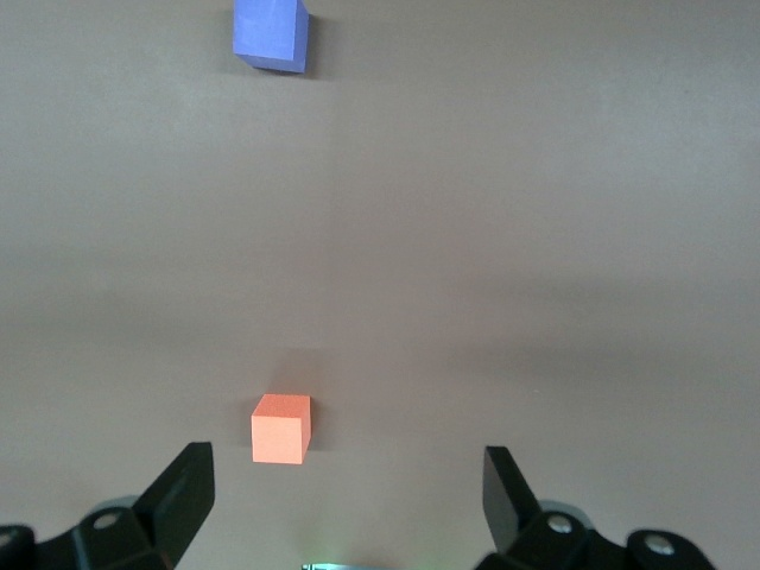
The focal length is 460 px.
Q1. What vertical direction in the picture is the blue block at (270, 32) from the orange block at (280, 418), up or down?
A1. Up

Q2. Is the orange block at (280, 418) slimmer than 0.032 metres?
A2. No

